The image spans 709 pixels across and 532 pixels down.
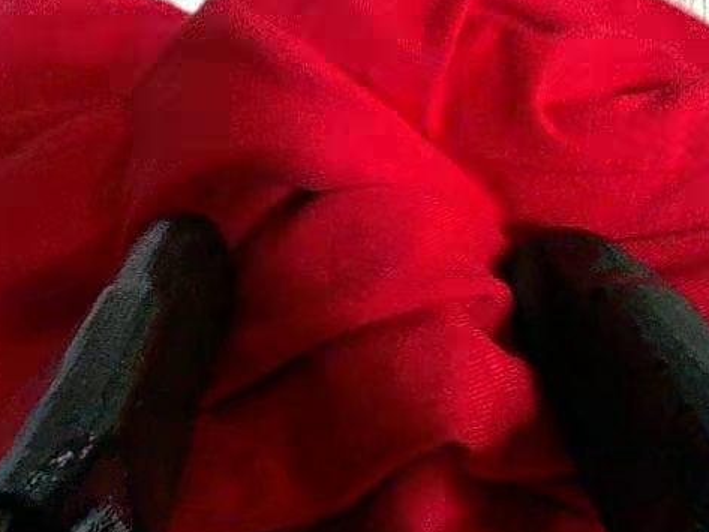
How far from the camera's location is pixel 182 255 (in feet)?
0.265

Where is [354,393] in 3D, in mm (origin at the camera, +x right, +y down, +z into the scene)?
(0, 16, 76)

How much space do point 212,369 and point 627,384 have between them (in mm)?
53

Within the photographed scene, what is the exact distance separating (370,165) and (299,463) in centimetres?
4.1

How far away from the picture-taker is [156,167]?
93 mm

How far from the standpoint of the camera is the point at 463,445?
0.074 meters

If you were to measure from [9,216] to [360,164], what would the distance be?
0.062 meters

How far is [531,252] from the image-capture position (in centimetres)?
9.1

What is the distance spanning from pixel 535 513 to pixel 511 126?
5.8 centimetres

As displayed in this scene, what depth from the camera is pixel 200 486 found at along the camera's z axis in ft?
0.264

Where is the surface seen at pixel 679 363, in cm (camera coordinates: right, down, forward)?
(3.3, 1.0, 6.5)

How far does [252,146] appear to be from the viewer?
0.282 ft

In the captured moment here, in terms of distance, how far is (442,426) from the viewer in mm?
71

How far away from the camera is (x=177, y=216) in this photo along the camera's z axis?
8.9cm

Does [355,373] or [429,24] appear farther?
[429,24]

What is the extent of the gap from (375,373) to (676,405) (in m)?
0.032

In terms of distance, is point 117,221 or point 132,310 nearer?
point 132,310

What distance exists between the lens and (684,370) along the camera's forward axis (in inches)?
2.53

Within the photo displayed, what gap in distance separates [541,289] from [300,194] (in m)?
0.037

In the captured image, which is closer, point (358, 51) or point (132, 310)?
point (132, 310)

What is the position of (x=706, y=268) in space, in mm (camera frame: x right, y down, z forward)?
(53, 0, 93)
